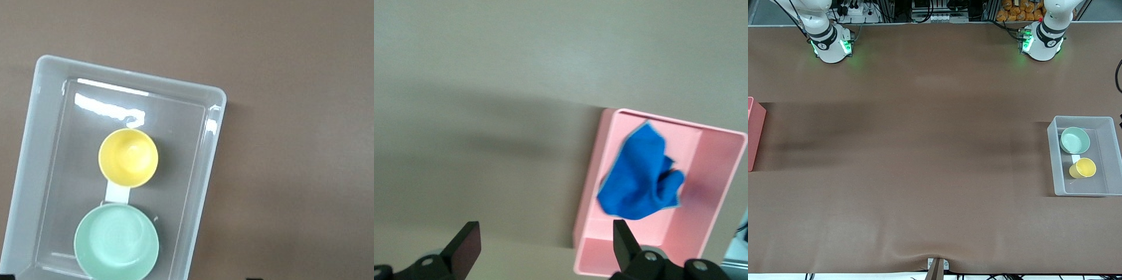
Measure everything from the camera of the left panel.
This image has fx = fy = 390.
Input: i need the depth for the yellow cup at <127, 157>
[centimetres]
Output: 53.7 centimetres.
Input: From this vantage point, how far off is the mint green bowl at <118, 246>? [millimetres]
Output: 577 millimetres.
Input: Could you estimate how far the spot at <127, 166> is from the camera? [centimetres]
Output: 53.6 centimetres.
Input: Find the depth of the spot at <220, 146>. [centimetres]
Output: 58.5 centimetres.
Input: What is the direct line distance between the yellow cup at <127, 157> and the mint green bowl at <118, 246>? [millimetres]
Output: 146 millimetres.
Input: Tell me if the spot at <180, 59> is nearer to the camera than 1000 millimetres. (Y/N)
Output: Y.
